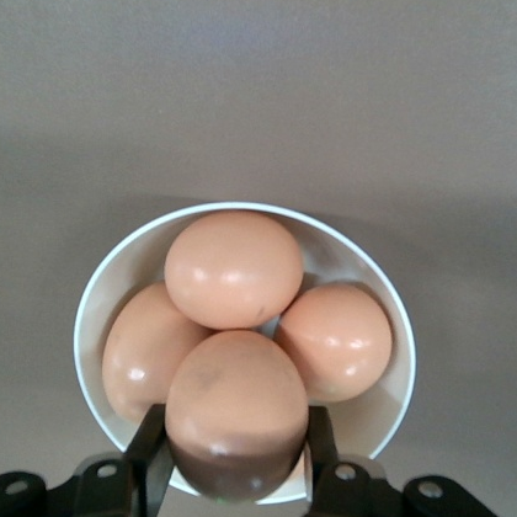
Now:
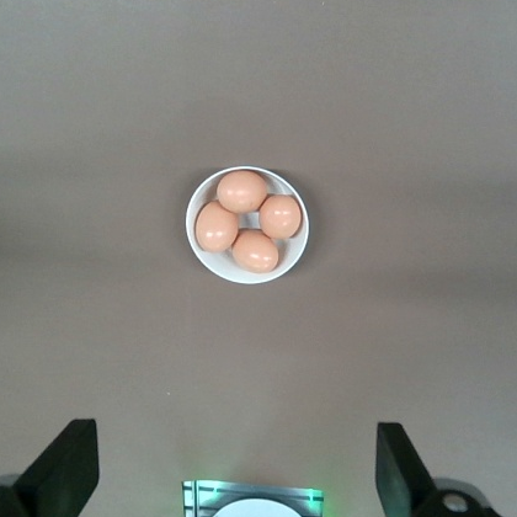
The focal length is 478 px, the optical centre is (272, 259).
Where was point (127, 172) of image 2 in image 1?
out of view
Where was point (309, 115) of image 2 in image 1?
[432, 83]
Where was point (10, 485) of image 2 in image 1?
on the gripper
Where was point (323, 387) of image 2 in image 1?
out of view
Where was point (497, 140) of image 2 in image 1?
out of view
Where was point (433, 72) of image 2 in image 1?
out of view
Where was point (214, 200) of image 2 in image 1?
[162, 278]
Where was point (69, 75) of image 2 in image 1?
out of view
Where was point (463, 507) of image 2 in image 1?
on the gripper
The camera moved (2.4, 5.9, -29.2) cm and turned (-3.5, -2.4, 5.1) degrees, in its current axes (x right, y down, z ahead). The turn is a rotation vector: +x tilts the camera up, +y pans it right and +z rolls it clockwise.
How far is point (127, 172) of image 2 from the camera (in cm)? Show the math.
Same point in image 1: out of view, so can't triangulate
Depth ≈ 49.3 cm
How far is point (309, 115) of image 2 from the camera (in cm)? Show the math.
Same point in image 1: (432, 83)
Lens distortion: small
With the camera's turn undone = (432, 83) rotated by (3.5, 2.4, -5.1) degrees = (441, 31)
Shift in x = 441 - 309 = 132 px
Pixels from centre = 441 - 272 = 169 px
Depth = (focal length * move right - pixels from centre * move ahead) / shift = (478 * 2.4 - 169 * (-29.2)) / 132 = (1147.2 - (-4934.8)) / 132 = 6082 / 132 = 46.1 cm
